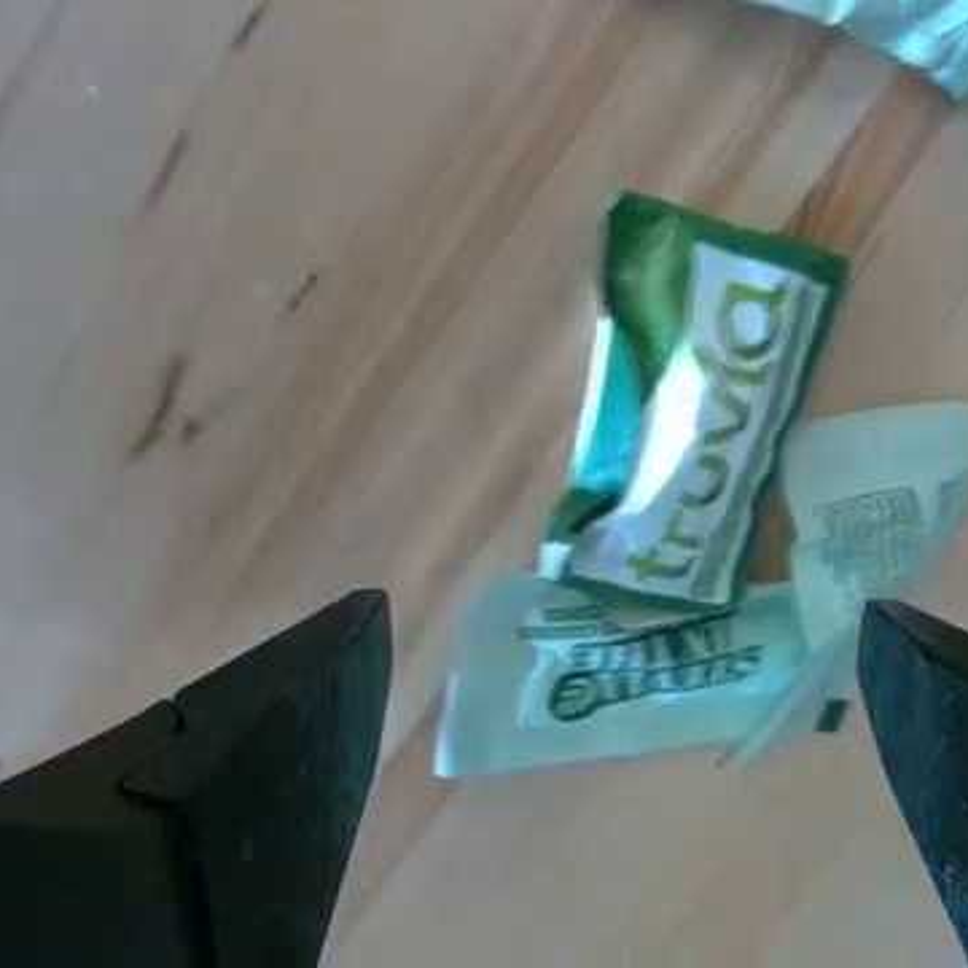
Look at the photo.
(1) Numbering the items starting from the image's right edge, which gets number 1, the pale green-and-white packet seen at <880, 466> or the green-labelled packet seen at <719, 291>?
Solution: the pale green-and-white packet
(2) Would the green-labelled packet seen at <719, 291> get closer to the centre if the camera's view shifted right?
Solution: yes
